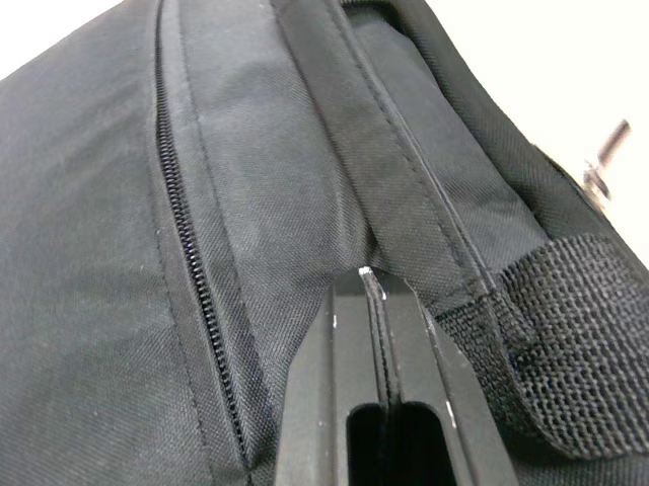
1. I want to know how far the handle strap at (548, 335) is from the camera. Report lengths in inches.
Roughly 3.2 in.
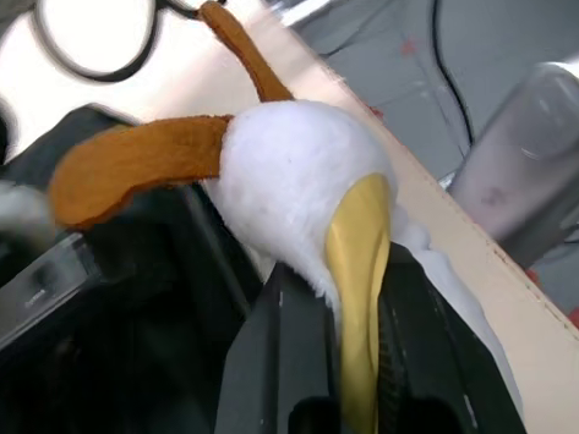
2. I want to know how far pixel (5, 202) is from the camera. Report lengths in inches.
Roughly 4.2 in.
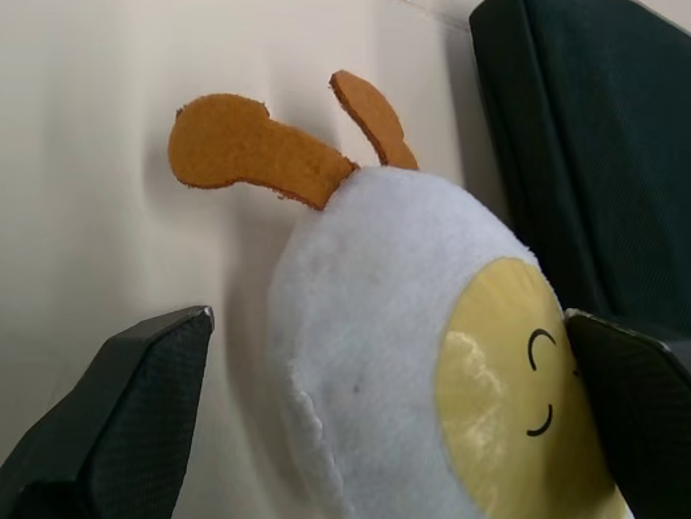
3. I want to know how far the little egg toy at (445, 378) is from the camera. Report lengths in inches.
Roughly 3.3 in.
